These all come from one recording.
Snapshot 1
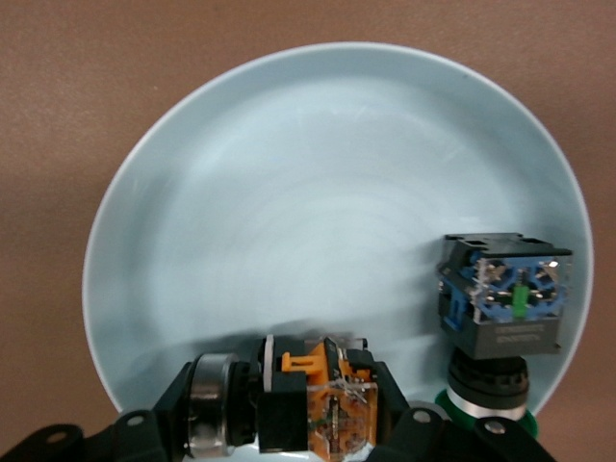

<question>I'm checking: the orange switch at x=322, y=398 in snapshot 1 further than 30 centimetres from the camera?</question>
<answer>No</answer>
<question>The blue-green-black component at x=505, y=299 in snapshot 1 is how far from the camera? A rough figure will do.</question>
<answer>13 centimetres</answer>
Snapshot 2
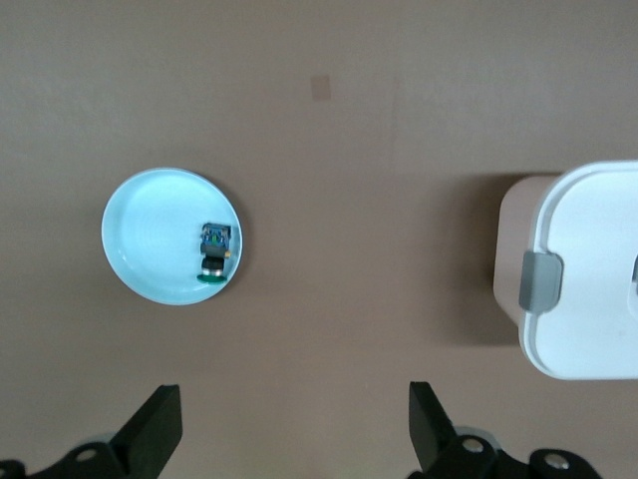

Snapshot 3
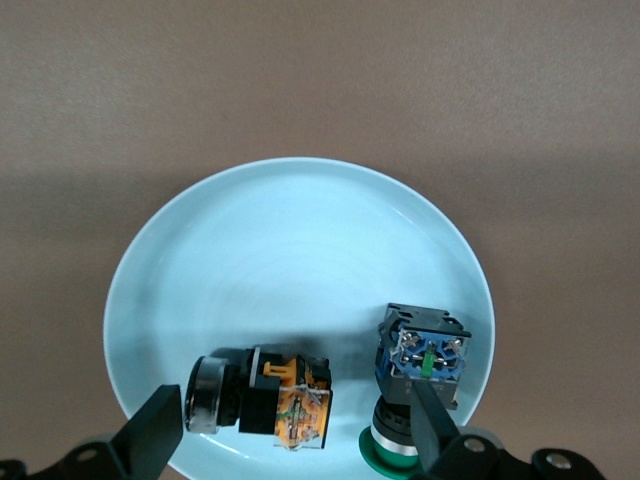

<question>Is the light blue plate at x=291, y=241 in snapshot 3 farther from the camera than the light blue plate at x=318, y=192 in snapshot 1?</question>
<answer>Yes</answer>
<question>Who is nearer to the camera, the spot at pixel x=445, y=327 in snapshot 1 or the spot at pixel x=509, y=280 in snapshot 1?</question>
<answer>The spot at pixel x=509, y=280 in snapshot 1</answer>
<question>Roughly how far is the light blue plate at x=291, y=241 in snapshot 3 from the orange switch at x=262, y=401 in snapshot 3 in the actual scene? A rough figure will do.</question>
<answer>8 centimetres</answer>
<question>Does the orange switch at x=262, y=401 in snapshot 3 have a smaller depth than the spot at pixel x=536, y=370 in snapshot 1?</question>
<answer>No</answer>
